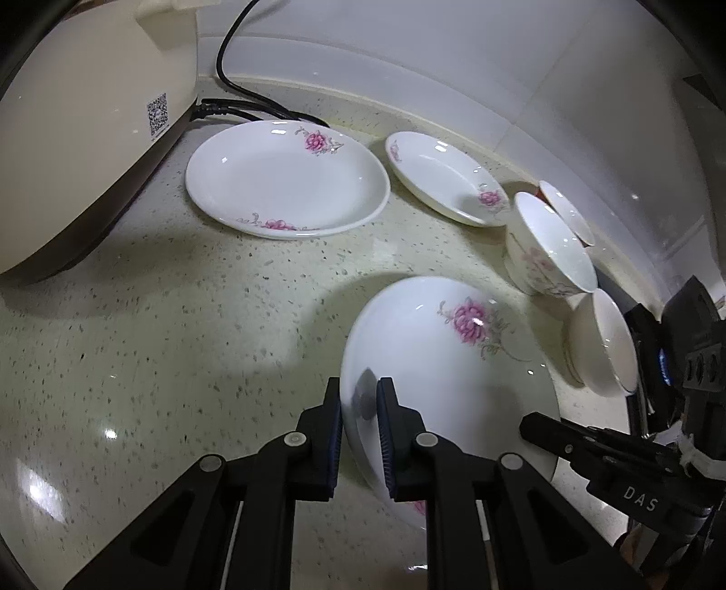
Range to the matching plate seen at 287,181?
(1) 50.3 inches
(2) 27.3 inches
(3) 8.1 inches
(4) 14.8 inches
(3)
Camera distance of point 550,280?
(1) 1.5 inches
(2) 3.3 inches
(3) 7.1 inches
(3)
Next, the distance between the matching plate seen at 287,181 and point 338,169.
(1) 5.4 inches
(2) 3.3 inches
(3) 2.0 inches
(3)
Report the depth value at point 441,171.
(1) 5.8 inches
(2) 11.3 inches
(2)
